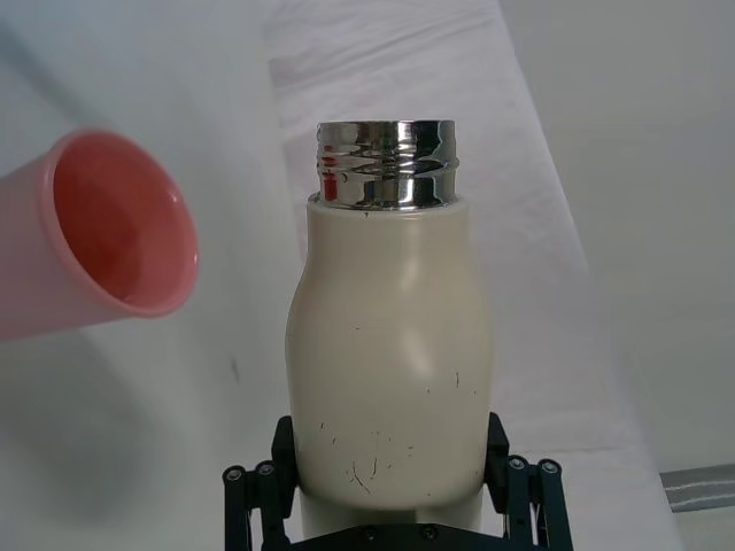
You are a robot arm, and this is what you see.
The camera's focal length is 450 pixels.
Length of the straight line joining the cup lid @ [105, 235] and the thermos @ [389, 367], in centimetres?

14.0 cm

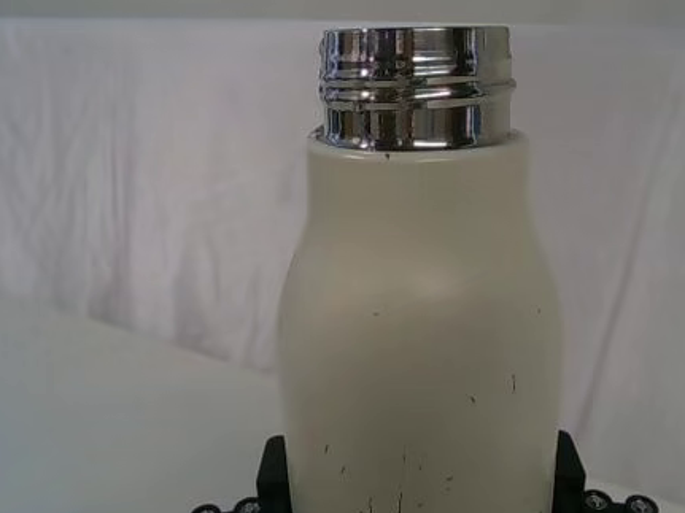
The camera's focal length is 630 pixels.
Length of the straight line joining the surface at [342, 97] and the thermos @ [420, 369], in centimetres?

5.4 cm

